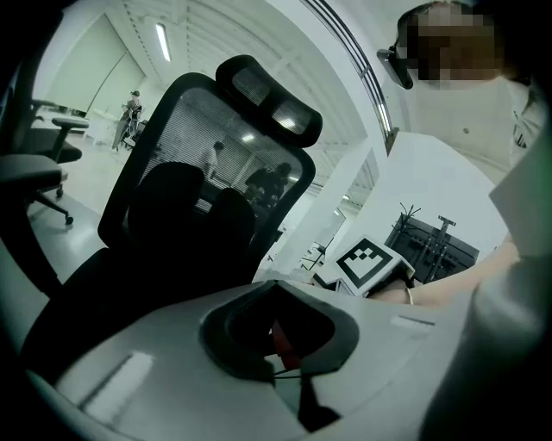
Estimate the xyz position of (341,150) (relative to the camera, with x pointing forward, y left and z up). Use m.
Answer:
(2.341, -1.340, 1.384)

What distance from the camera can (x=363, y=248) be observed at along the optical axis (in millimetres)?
141

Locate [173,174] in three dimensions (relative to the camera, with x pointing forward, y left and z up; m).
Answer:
(0.243, 0.231, 0.098)

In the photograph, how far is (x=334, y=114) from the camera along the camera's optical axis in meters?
1.746

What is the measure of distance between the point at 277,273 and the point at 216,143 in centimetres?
171.4

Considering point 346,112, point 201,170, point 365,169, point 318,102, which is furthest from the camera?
point 365,169

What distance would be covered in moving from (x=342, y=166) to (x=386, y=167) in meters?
1.289

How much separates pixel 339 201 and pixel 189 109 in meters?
1.804

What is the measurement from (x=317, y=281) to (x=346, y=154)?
2.189 m

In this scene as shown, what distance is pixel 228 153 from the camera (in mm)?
305

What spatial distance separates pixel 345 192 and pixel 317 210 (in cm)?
48.1

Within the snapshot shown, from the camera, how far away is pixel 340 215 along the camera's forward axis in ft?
8.928

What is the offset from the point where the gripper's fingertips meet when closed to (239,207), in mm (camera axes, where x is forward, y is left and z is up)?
(234, 107, 81)

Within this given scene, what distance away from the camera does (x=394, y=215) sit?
1.660 metres

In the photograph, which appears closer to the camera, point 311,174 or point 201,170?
point 201,170

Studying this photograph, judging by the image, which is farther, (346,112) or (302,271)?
(302,271)

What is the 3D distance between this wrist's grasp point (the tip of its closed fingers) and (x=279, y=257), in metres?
1.769

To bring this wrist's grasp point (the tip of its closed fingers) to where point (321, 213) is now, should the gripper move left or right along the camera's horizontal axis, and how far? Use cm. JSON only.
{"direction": "right", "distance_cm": 59.5}

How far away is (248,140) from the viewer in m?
0.326

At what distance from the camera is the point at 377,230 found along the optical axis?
1.797 m

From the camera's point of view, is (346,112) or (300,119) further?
(346,112)

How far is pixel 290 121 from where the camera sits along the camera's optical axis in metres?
0.347

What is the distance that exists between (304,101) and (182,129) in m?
2.519

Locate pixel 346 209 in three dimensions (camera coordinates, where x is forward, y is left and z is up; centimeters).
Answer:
(472.0, -274.9, 30.1)

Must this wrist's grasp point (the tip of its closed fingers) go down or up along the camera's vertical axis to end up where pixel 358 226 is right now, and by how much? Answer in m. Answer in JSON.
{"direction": "down", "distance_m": 0.115}

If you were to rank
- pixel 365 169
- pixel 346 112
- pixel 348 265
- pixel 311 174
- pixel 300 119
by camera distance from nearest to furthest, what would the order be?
pixel 348 265
pixel 300 119
pixel 311 174
pixel 346 112
pixel 365 169

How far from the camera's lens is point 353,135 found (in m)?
1.639
